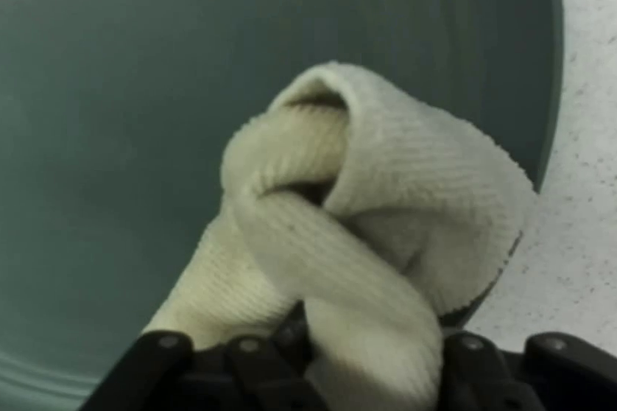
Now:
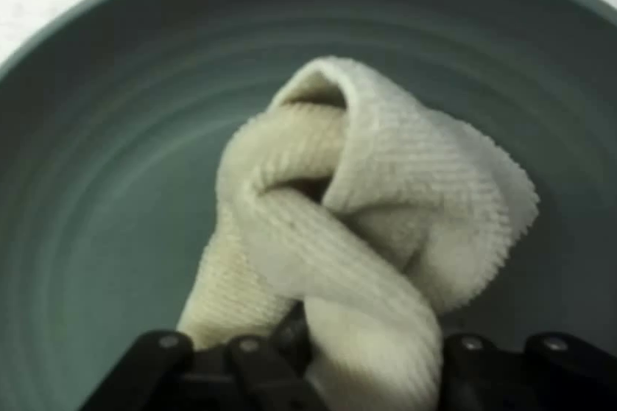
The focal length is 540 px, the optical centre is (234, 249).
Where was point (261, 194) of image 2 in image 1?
moved
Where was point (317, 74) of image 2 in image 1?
moved
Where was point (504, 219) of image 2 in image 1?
moved
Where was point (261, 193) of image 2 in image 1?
moved
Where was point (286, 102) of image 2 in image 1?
moved
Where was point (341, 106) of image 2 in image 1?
moved
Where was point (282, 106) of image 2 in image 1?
moved
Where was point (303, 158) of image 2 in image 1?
moved
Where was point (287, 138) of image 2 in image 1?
moved
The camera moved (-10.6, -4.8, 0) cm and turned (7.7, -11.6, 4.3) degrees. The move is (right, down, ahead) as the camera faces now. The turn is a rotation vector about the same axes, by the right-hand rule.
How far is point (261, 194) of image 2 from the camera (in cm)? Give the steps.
In image 1: it moved, so can't triangulate
Depth by eye: about 12.6 cm
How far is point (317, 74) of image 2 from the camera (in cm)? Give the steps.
In image 1: it moved, so can't triangulate
Depth by eye: about 12.5 cm
